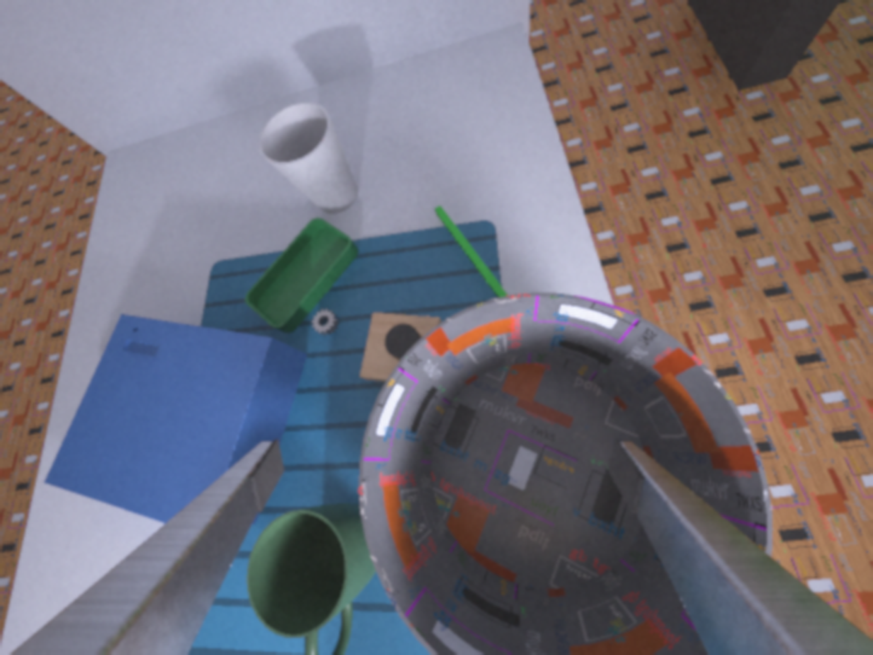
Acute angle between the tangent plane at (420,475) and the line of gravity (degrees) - 5 deg
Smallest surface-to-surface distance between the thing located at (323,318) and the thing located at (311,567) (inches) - 7 inches
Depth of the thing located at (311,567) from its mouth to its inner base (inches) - 4 inches
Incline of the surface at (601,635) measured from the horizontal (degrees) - 87 deg
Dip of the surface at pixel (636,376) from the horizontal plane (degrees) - 87 deg
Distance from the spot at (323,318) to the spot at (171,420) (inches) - 7 inches
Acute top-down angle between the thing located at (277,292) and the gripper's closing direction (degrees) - 52 deg
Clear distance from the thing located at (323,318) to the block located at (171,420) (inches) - 1 inch
